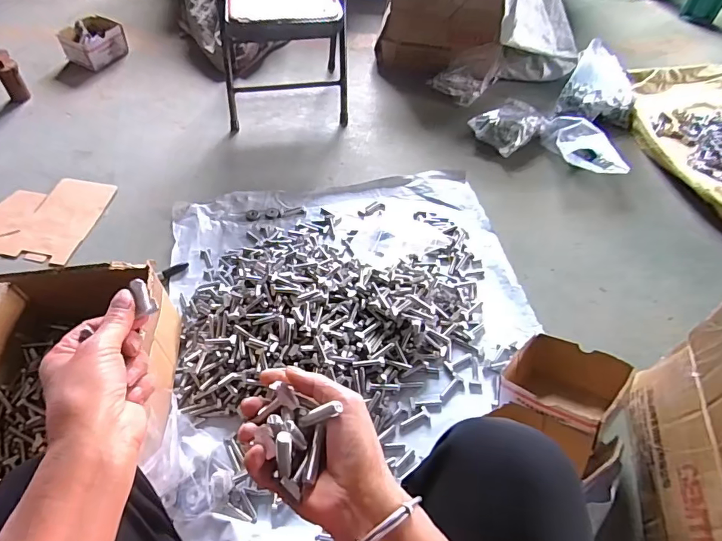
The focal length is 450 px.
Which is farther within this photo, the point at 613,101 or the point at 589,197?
the point at 613,101

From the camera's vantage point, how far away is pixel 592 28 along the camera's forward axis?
1673 mm

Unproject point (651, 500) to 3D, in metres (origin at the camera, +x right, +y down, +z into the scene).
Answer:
(0.408, 0.329, 0.667)

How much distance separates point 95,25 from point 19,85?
1.126 feet

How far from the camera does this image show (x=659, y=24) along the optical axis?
5.639 ft

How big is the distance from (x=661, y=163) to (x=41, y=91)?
5.776 feet

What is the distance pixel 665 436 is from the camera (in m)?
0.671

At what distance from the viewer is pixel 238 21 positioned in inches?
41.85

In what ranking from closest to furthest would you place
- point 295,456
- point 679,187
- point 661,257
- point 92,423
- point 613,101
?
point 92,423, point 295,456, point 661,257, point 679,187, point 613,101

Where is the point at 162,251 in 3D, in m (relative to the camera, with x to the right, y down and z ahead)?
(-0.442, -0.041, 0.958)

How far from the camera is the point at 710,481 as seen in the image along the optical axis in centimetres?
57.9

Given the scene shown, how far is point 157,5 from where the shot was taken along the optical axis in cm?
174.1

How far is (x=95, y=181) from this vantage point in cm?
110.9

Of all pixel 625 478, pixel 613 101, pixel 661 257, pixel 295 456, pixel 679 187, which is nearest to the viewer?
pixel 295 456

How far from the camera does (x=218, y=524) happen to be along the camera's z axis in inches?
23.97

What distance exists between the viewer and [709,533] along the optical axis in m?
0.559

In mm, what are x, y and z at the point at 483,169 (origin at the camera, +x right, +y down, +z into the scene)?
(301, -252, 1202)

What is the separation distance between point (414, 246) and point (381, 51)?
81.3 cm

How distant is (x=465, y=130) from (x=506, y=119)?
11.8cm

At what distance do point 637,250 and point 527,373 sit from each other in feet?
1.460

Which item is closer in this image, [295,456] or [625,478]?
[295,456]

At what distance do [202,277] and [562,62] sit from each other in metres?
1.231

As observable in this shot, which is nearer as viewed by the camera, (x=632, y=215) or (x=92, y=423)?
(x=92, y=423)
